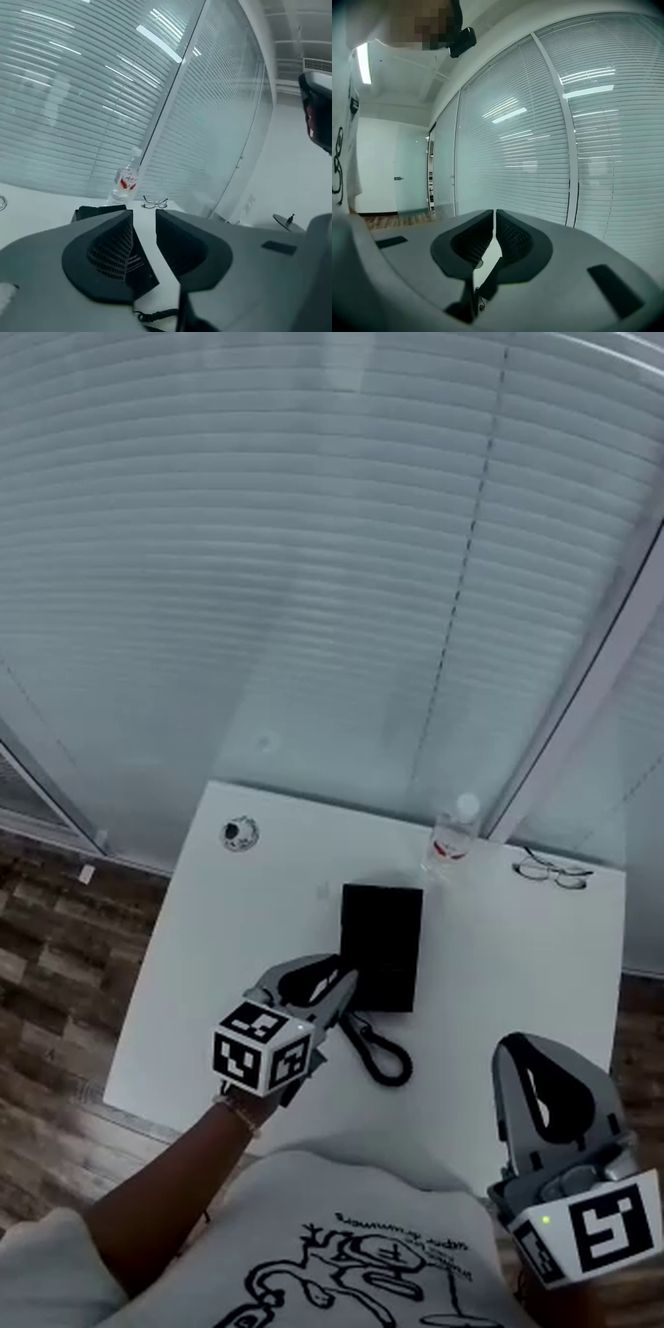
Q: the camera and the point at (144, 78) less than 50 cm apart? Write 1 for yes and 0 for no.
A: 1
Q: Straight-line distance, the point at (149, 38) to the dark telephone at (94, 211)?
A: Roughly 54.7 cm
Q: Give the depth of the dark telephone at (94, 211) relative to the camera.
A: Roughly 20.8 cm
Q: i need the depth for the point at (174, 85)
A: Roughly 40.5 cm
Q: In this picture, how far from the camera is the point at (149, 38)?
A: Roughly 29.2 cm
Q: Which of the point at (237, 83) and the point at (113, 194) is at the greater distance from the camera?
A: The point at (237, 83)
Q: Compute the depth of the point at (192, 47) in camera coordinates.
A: Roughly 38.4 cm
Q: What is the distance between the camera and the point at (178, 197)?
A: Roughly 74.9 cm
